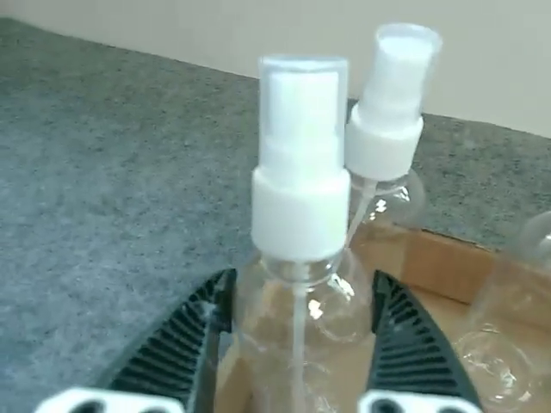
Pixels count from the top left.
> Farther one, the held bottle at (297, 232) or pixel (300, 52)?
Pixel (300, 52).
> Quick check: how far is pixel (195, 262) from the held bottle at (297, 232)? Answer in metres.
0.145 m.
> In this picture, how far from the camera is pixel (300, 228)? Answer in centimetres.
9.1 cm.
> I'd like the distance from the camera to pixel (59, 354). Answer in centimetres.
18.8 cm.
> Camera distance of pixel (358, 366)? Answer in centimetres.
17.7 cm.
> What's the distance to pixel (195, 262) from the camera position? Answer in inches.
8.8 in.
